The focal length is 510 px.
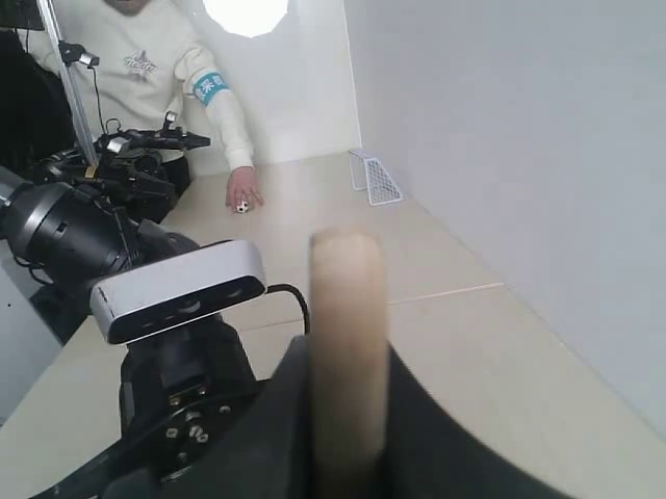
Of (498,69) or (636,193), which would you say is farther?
(498,69)

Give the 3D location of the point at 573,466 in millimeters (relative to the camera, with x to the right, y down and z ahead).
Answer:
(211, 206, 451)

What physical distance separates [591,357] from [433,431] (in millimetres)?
570

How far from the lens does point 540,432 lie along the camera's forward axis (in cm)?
49.4

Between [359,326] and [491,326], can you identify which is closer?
[359,326]

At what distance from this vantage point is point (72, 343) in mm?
836

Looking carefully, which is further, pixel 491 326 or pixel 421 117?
pixel 421 117

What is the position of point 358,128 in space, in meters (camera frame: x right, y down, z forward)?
(0.104, -0.394, 1.986)

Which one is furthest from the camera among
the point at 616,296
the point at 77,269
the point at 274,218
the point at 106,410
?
the point at 274,218

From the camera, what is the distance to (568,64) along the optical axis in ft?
1.692

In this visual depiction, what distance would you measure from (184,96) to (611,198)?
1.547 m

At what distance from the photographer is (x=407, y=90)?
1.172m

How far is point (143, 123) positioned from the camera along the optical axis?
64.41 inches

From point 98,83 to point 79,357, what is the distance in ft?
3.326

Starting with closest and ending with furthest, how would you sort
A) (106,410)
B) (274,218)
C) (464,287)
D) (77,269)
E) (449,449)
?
1. (449,449)
2. (77,269)
3. (106,410)
4. (464,287)
5. (274,218)

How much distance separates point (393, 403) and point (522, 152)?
2.032 ft

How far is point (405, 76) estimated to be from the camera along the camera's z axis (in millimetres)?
1171

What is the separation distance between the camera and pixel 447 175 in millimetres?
977

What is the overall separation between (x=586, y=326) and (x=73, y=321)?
1.157 m

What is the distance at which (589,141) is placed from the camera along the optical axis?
501mm

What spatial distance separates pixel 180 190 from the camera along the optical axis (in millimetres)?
1807

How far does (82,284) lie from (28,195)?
0.217ft

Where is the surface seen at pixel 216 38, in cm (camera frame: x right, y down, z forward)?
(-41.2, -68.8, 185.6)
